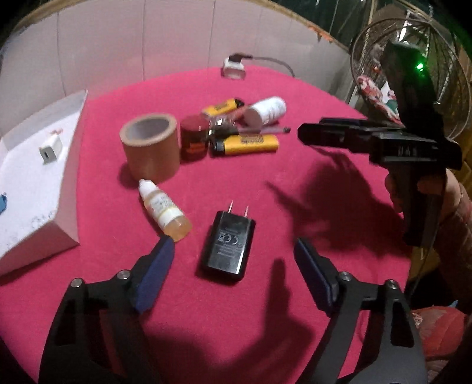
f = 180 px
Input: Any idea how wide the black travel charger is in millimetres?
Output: 28
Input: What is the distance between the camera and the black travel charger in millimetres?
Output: 115
